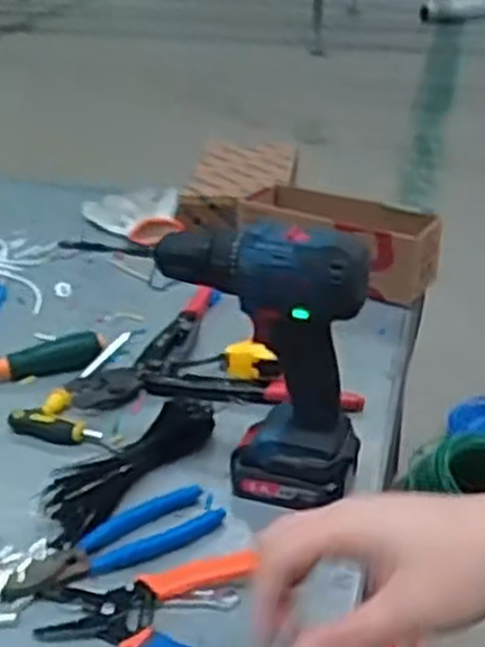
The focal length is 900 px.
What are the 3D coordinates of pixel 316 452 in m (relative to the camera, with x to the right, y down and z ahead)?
(0.055, 0.097, 0.668)

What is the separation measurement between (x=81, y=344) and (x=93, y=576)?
1.036 feet

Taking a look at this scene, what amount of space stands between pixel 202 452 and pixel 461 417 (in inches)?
34.89

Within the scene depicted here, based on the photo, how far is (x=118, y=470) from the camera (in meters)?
0.71

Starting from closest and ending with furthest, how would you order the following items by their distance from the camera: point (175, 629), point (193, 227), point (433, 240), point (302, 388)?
point (175, 629) → point (302, 388) → point (433, 240) → point (193, 227)

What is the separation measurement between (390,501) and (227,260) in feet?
0.77

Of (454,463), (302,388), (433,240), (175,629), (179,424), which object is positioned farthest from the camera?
(454,463)

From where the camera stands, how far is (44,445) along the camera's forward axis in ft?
2.52

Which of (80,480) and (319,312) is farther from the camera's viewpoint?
(80,480)

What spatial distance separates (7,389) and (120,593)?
311 mm

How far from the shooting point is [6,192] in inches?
50.47

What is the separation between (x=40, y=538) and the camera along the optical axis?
2.146ft

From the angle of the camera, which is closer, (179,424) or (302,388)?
(302,388)

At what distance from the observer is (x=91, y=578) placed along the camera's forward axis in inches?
24.46

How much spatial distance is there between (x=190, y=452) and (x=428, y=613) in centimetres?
35.8

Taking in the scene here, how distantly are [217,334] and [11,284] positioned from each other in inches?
12.48

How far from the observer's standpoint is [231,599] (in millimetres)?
608

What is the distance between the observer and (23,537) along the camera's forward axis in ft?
2.17

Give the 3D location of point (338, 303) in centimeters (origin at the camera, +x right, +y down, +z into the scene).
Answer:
(6.7, -1.4, 62.0)

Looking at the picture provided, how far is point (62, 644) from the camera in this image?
1.897 ft

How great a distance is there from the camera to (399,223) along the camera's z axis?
103.7cm

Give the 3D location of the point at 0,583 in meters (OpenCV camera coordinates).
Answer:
(-0.167, 0.180, 0.623)

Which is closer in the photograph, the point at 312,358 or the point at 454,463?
the point at 312,358
